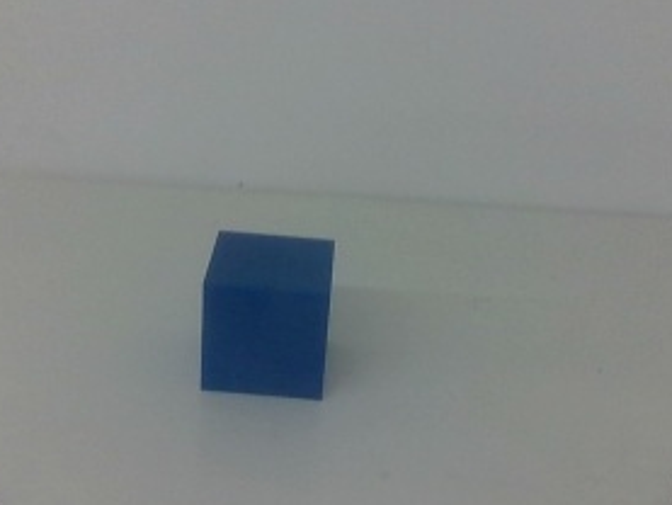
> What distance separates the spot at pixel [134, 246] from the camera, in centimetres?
57.9
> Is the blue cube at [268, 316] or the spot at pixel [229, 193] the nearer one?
blue cube at [268, 316]
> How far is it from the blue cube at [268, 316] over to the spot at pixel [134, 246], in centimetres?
16.2
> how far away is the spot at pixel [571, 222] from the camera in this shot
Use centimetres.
64.3
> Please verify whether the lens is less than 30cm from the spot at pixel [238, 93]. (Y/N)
N
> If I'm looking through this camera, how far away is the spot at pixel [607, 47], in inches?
23.8
